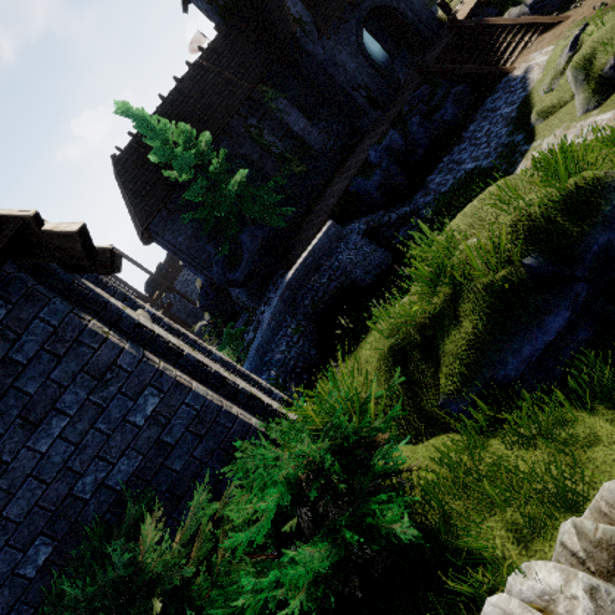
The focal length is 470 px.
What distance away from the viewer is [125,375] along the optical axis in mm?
4482

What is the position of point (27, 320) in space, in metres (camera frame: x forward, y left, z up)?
(4.18, 2.41, -0.11)

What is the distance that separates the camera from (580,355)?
461 centimetres

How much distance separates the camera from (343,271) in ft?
58.1

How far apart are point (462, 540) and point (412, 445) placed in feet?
7.21

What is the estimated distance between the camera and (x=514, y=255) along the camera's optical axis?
16.6ft

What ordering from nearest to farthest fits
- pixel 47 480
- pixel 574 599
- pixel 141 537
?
pixel 574 599
pixel 141 537
pixel 47 480

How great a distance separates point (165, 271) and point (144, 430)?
5186 centimetres

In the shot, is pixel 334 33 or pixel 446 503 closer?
pixel 446 503

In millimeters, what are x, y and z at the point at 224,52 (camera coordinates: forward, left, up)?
(25819, 4464, 13851)

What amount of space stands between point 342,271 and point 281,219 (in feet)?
18.6

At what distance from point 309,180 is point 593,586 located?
25.9 meters

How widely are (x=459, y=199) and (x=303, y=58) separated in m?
14.2

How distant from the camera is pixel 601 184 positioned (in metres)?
5.03

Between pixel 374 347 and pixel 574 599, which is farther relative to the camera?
pixel 374 347

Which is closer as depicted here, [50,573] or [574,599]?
[574,599]

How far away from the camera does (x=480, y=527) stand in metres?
3.23

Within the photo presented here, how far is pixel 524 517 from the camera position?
331 cm

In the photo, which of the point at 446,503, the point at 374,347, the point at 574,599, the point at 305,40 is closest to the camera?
the point at 574,599

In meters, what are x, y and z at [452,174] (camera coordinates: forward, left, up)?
(18.17, -5.69, 5.20)

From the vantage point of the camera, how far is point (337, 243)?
1796 centimetres

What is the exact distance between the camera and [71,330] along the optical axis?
430 cm

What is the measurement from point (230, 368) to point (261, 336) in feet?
22.2
